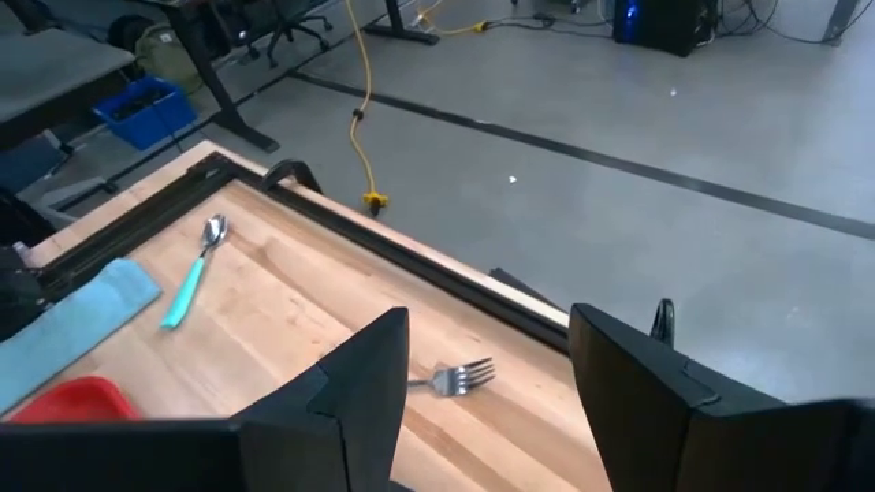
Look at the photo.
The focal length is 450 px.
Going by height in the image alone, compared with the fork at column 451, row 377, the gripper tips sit higher.
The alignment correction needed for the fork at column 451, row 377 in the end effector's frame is 5 mm left and 216 mm down.
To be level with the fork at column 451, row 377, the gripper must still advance 264 mm.
